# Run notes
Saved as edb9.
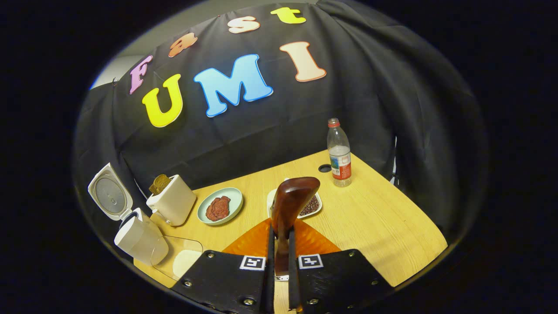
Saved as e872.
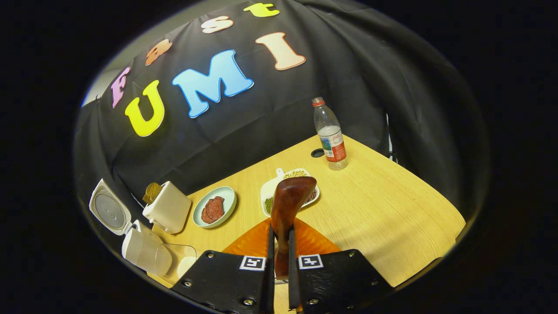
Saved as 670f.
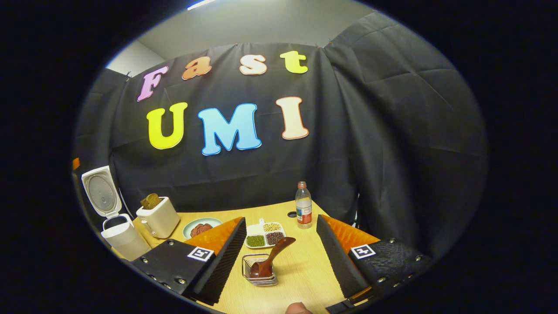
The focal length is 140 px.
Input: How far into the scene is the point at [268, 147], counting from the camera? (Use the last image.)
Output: About 808 millimetres
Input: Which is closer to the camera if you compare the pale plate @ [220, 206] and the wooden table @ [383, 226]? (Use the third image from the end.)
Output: The wooden table
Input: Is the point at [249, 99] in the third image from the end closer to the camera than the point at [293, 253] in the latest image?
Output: No
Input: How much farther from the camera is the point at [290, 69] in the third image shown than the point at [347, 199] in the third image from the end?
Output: 472 millimetres
